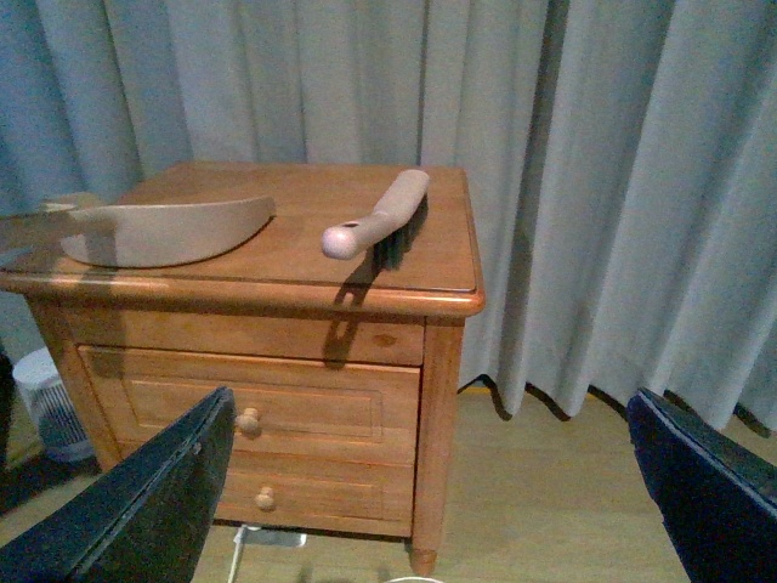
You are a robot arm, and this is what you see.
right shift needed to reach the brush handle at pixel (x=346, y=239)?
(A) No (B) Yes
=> (A)
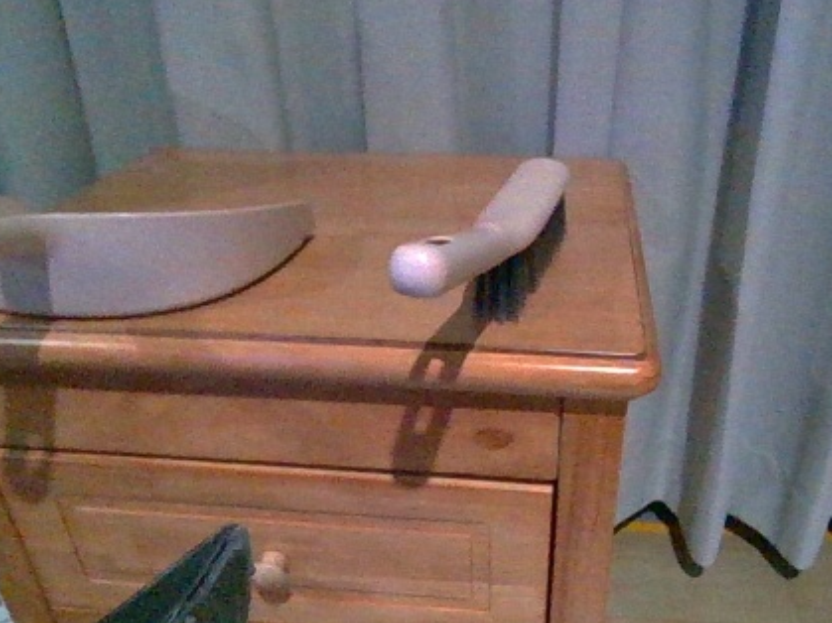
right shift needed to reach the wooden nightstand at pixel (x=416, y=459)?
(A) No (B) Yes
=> (A)
